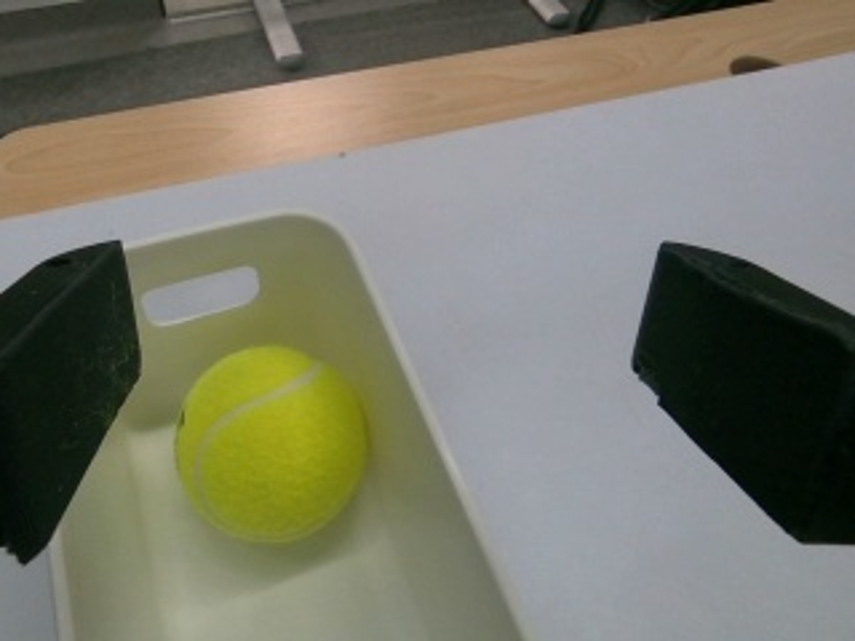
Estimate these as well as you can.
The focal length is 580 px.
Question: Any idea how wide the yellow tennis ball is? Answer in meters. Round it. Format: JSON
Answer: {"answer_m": 0.07}

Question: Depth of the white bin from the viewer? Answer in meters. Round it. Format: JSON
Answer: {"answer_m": 0.17}

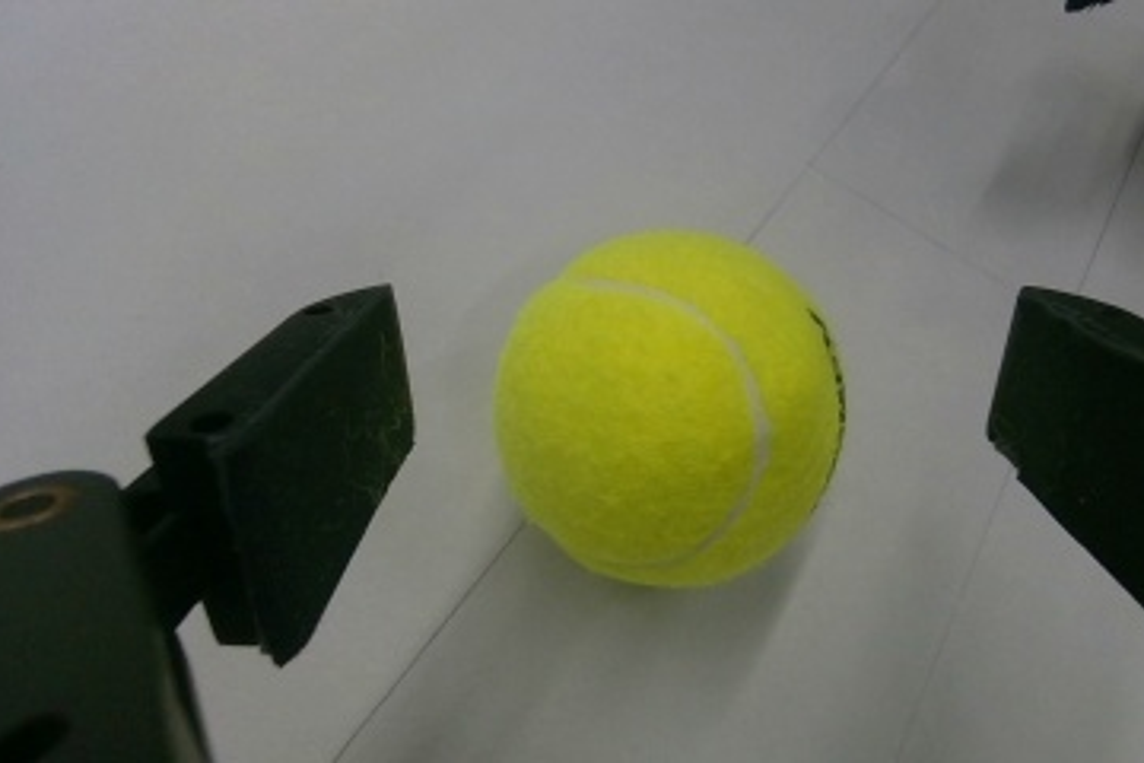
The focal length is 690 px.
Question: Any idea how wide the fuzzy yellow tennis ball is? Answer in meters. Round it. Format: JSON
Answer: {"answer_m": 0.06}

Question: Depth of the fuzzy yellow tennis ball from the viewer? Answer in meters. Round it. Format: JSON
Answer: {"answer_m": 0.10}

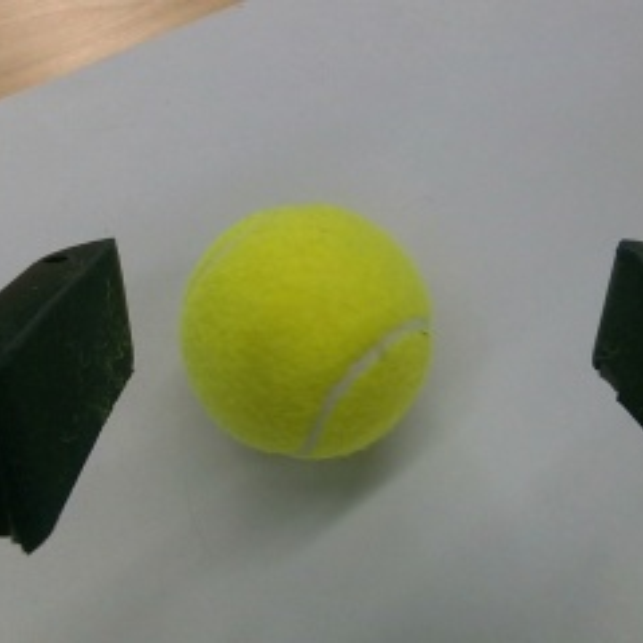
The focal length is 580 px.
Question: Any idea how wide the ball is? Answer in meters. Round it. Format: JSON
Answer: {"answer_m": 0.06}

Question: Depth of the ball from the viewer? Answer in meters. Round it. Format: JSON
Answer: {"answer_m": 0.12}

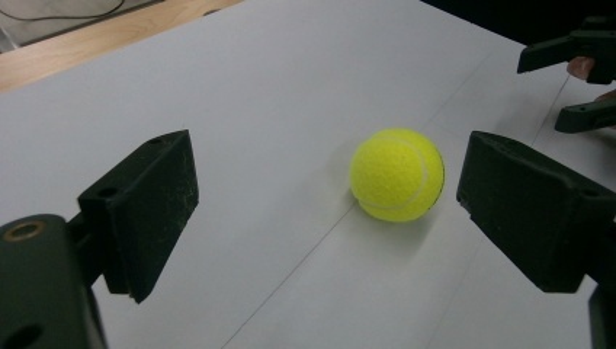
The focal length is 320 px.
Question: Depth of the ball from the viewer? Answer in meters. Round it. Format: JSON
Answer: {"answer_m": 0.20}

